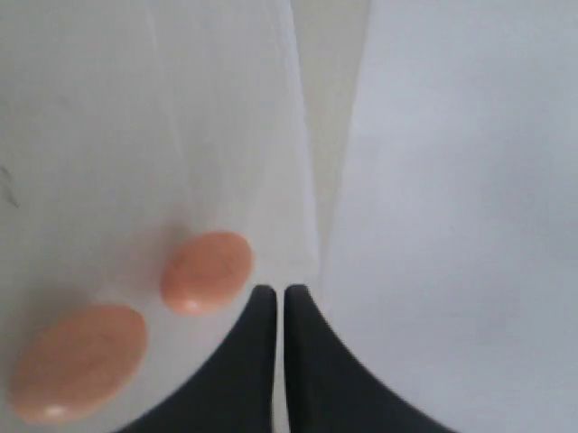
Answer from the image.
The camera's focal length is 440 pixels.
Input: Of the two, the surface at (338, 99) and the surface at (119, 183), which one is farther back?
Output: The surface at (338, 99).
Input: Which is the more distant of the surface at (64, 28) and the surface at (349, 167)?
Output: The surface at (349, 167).
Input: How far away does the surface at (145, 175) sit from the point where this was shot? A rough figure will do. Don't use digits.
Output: Nine inches.
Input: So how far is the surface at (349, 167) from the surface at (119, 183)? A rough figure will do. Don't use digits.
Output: Ten inches.
